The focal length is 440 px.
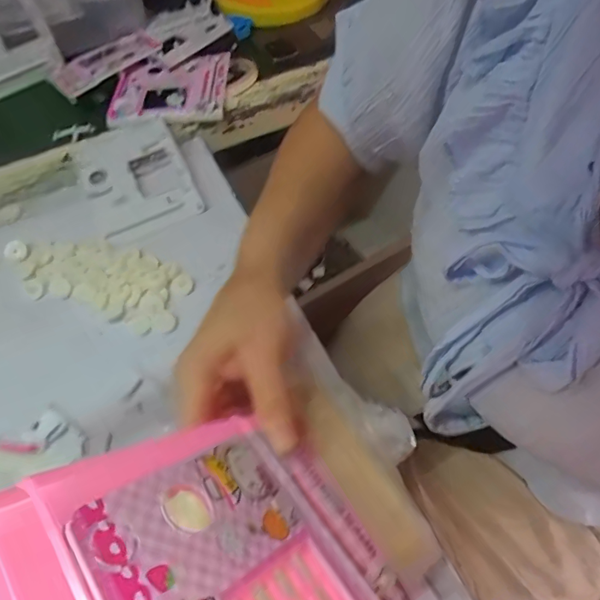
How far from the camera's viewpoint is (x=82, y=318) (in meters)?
0.420

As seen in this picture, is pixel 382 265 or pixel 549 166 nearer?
pixel 549 166

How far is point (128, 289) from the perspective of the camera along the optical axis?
1.401ft

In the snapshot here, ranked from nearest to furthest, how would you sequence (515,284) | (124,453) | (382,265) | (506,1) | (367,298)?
(124,453), (506,1), (515,284), (367,298), (382,265)

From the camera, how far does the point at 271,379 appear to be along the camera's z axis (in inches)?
9.86

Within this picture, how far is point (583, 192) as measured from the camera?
20.4 centimetres

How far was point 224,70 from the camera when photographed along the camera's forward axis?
0.574 m

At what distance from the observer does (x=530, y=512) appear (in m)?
0.376

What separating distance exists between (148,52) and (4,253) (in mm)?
327

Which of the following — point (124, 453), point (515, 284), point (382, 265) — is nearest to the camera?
point (124, 453)

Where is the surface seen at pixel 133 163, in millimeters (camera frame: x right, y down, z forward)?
(-192, -158, 507)

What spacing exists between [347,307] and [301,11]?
1.532 ft

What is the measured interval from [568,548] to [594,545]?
0.024 m

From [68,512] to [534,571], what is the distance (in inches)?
14.95

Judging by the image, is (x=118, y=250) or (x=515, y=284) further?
(x=118, y=250)

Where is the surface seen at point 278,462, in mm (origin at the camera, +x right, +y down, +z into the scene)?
(-12, 88, 237)

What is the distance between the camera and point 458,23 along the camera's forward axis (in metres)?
0.239

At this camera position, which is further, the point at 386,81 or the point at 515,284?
the point at 386,81

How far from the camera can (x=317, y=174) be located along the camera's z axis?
15.37 inches

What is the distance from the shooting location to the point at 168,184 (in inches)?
19.76

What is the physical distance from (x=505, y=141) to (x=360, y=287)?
50.4 cm

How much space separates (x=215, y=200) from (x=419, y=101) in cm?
26.9

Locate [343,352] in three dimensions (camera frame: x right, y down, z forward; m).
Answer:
(0.050, 0.060, 0.503)
